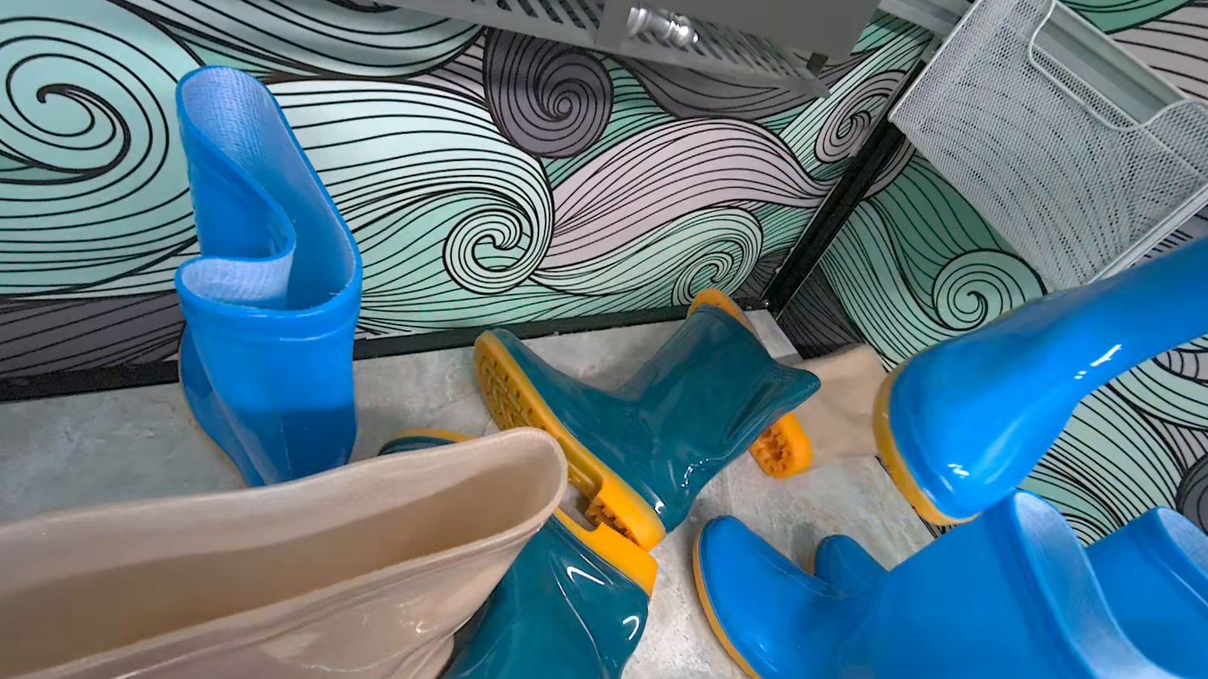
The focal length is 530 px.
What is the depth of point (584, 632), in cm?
38.2
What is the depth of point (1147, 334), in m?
0.233
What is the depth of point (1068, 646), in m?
0.259
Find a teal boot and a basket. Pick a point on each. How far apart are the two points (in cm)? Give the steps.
Teal boot: pixel (677, 418), depth ≈ 51.3 cm
Basket: pixel (1049, 127), depth ≈ 48.8 cm
Gap in the image plane ≈ 42.8 cm
Depth gap = 51.3 - 48.8 = 2.5 cm
Distance = √(gap in the image plane² + depth gap²) = √(42.8² + 2.5²) = 42.9 cm
